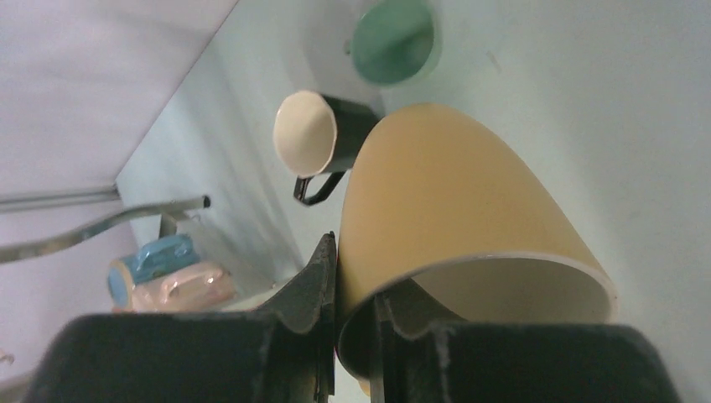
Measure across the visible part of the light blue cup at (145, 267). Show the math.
Physical span ≈ 14.1 cm
Edge pixels: (110, 291), (190, 238)
Span in pixels = √((190 − 110)² + (291 − 238)²) = 96 px
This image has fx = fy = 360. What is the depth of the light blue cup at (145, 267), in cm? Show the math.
Depth = focal length × physical span ÷ span in pixels = 360 × 14.1 ÷ 96 = 52.9 cm
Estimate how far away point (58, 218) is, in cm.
82.6
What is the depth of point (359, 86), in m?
0.442
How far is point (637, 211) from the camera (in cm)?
30.0
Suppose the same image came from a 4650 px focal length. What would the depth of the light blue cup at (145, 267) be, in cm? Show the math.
Depth = focal length × physical span ÷ span in pixels = 4650 × 14.1 ÷ 96 = 683.0 cm
